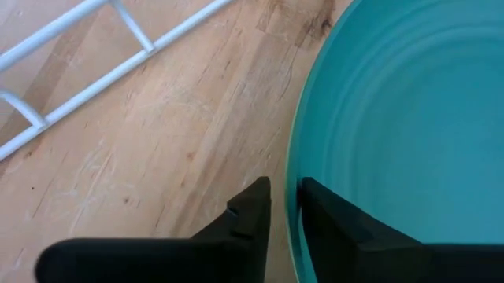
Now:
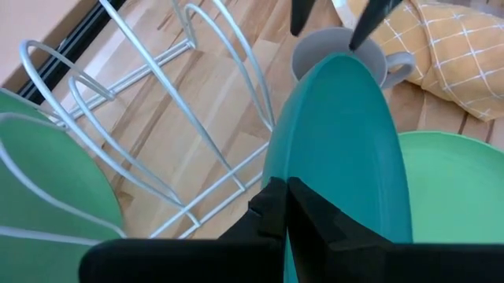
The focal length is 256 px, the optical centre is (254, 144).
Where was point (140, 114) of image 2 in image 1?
out of view
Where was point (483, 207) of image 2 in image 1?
out of view
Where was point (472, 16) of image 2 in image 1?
out of view
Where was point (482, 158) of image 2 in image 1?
out of view
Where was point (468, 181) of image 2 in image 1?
out of view
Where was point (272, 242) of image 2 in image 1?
on the gripper
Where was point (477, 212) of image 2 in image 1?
out of view
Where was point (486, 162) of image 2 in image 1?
out of view
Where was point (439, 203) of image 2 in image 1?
out of view
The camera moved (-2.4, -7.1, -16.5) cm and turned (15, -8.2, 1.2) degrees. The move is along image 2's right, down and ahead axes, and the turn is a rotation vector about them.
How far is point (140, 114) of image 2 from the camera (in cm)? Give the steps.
Match in image 1: out of view, so can't triangulate
Depth ~ 38.2 cm
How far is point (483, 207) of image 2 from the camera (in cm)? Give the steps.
Match in image 1: out of view, so can't triangulate
Depth ~ 29.1 cm
